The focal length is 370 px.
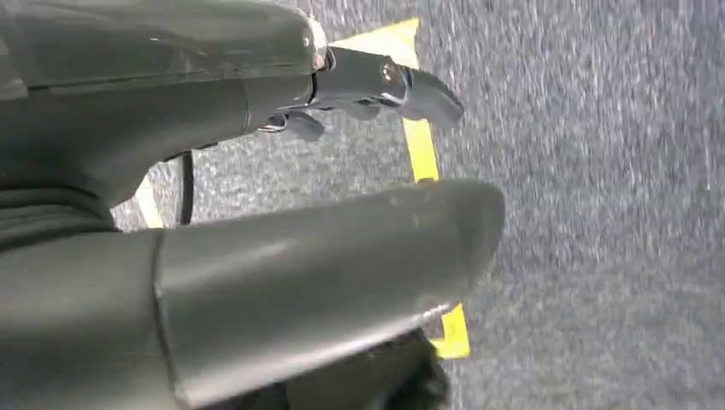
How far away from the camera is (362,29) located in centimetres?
61.3

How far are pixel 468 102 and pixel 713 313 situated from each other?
1.869ft

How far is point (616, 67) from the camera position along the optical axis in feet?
1.846

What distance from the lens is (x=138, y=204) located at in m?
0.795

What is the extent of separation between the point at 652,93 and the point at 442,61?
323 mm

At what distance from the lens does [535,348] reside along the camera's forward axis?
725 millimetres

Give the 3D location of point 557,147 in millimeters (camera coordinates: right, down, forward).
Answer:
(326, -100, 611)

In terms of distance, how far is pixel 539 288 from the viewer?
688 mm

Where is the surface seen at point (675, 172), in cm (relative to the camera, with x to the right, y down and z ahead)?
(50.6, -5.7, 59.0)

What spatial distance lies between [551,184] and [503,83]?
19.1 cm

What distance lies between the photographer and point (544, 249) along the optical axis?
66.6 centimetres

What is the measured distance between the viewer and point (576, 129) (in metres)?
0.598

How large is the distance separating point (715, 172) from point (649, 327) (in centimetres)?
29.1

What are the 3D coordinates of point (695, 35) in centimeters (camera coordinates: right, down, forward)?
(48.4, -24.9, 53.4)

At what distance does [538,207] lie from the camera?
64.6 centimetres

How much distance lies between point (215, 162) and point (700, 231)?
868 mm

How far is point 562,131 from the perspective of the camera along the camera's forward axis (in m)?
0.603

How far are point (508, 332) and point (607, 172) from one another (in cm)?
34.7
